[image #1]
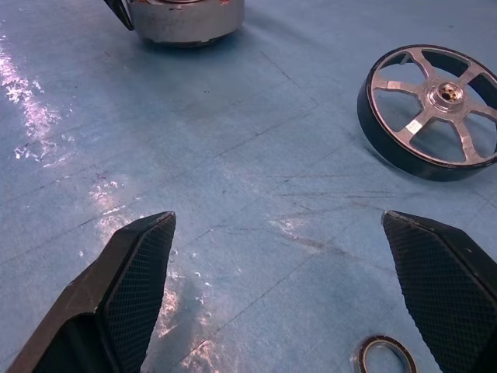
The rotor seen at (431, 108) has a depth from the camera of 6.5 inches.
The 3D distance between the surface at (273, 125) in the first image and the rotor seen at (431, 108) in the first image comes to 3.5 inches.
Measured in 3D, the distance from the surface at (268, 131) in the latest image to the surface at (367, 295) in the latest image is 4.2 inches.
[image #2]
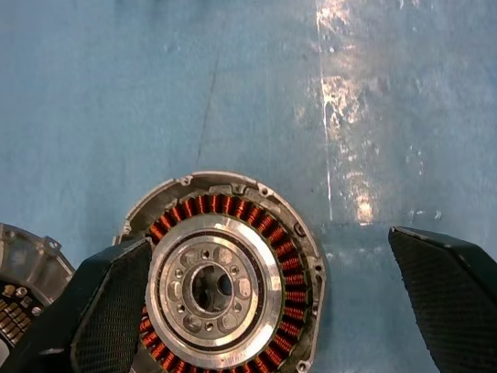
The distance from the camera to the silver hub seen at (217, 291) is 5.9 inches.
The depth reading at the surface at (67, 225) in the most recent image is 7.7 inches.
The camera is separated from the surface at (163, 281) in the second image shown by 5.7 inches.
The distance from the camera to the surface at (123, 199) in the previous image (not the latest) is 5.9 inches.
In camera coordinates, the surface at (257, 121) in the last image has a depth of 6.8 inches.
